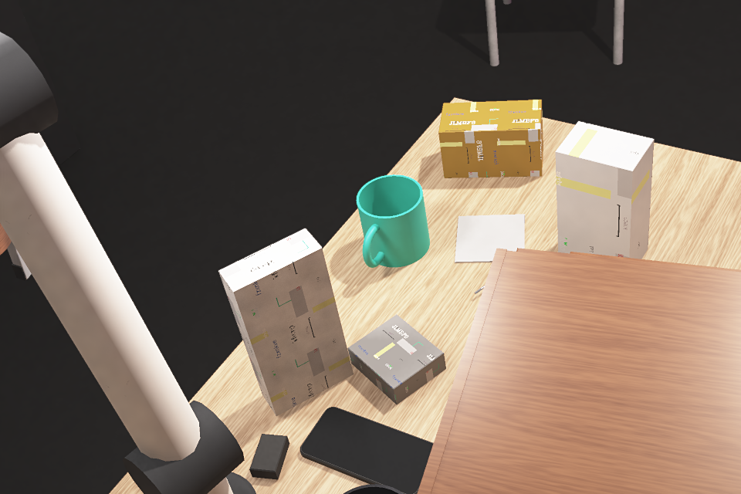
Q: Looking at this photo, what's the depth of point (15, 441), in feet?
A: Approx. 7.5 feet.
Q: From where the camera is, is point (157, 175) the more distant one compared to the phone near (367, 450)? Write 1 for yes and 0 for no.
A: 1
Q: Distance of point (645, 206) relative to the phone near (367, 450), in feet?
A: Approx. 1.4 feet.
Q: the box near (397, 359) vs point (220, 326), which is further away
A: Point (220, 326).
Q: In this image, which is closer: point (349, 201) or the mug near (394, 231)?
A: The mug near (394, 231).
